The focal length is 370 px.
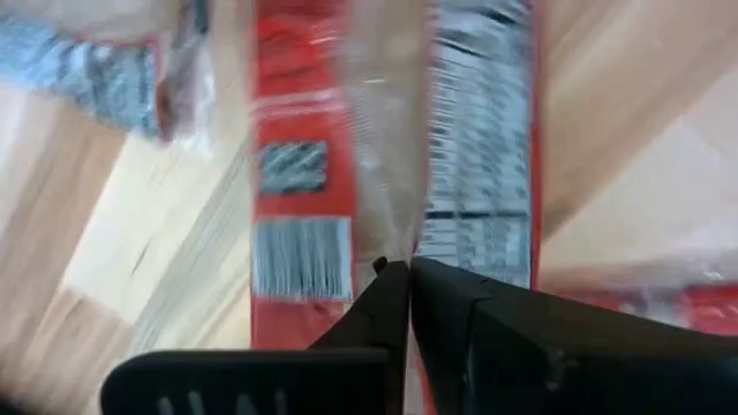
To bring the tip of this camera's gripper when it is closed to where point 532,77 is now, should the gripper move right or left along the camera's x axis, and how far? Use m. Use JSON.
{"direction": "right", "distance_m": 0.054}

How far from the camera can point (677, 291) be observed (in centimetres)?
16.4

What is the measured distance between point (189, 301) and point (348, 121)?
148mm

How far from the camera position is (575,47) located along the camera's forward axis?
14.4 cm

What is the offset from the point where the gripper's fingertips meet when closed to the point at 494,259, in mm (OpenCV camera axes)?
(44, 3, 55)

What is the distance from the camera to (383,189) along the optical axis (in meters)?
0.17

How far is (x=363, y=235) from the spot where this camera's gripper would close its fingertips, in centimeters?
6.1

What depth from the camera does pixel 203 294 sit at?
0.22 meters

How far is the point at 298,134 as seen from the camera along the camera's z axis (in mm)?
161

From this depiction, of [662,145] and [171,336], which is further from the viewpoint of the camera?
[171,336]

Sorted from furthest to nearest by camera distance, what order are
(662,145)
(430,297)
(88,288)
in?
(88,288), (662,145), (430,297)

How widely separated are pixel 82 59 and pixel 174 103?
4.3 centimetres

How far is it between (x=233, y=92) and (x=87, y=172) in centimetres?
9.9

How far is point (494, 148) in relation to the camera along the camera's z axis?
0.515 feet

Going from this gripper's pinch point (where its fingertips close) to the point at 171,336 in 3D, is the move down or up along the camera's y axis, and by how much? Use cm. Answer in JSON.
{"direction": "down", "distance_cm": 5.9}

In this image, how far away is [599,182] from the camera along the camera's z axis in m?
0.16

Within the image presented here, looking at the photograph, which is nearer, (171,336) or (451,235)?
(451,235)

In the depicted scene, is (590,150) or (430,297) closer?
(430,297)

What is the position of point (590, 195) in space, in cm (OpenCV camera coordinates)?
(9.4, -0.7, 16.0)

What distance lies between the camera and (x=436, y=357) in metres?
0.07

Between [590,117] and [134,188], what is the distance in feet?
0.74

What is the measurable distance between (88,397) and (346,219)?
0.24 m

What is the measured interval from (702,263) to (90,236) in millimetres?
312

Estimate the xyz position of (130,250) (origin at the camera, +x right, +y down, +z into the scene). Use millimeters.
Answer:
(-140, 23, 214)

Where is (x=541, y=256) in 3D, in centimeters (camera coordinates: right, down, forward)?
(7.7, 2.1, 17.0)

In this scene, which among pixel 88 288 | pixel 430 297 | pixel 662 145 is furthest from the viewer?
pixel 88 288

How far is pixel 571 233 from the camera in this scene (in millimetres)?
166
